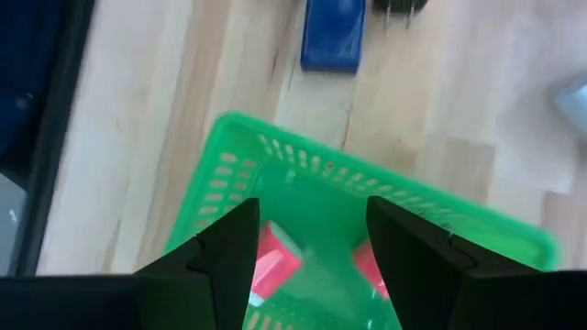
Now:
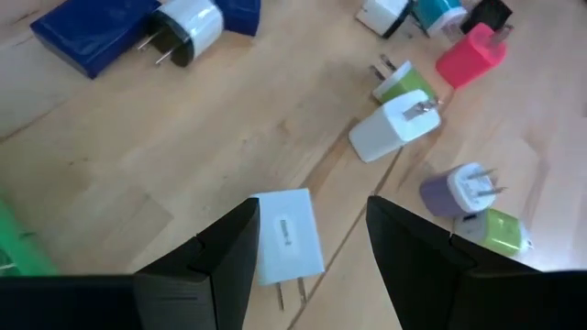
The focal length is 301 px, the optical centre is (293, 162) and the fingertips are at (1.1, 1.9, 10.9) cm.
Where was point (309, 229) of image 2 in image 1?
out of view
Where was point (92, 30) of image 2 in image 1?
[343, 33]
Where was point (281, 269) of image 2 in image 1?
out of view
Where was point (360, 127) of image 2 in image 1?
out of view
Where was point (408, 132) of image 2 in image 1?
out of view
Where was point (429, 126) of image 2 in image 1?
out of view
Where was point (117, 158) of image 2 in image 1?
[419, 126]
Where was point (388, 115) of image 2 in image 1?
out of view
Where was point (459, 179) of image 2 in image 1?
out of view
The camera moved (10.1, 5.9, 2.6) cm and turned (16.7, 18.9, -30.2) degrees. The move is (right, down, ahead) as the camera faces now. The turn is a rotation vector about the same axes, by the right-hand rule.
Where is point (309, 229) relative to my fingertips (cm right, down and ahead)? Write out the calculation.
In image 1: out of view, so can't triangulate
Estimated depth ≈ 17.0 cm
Right of the camera = (x − centre x) × depth ÷ focal length = (309 − 293) × 17.0 ÷ 301 = 0.9 cm
Down from the camera = (y − centre y) × depth ÷ focal length = (229 − 162) × 17.0 ÷ 301 = 3.8 cm
Offset = (right, down, depth) − fingertips = (0.9, 3.8, 17.0) − (1.1, 1.9, 10.9) = (-0.2, 1.9, 6.1) cm
Is that point where the fingertips would close? no
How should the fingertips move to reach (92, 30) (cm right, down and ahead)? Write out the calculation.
In image 1: (343, 33)
Lens distortion: small
With the camera's turn undone = (343, 33) rotated by (-16.7, -18.9, 30.2) degrees = (278, 140)
Disparity in x = 278 − 92 = 186 px
Pixels from centre = 278 − 293 = -15 px
Depth = (focal length × move right − pixels from centre × move ahead) ÷ disparity = (301 × 10.1 − (-15) × 2.6) ÷ 186 = (3040.1 − (-39)) ÷ 186 = 3079.1 ÷ 186 = 16.6 cm
Right of the camera ≈ -11.2 cm
Down from the camera ≈ -7.4 cm
Offset = (right, down, depth) − fingertips = (-11.2, -7.4, 16.6) − (1.1, 1.9, 10.9) = (-12.3, -9.3, 5.7) cm
Is that point where the fingertips would close? no
